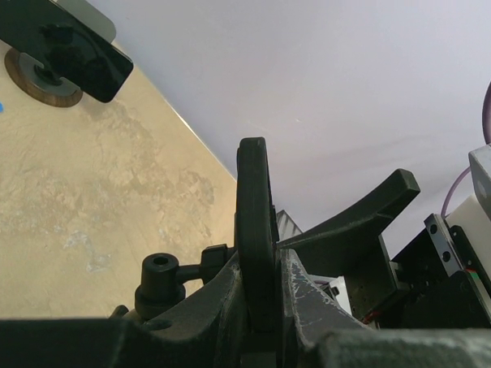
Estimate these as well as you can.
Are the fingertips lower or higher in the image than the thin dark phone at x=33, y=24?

Lower.

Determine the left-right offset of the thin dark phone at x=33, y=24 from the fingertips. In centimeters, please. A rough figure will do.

28 cm to the left.

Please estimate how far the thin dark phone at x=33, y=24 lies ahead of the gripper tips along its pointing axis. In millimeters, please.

331 mm.

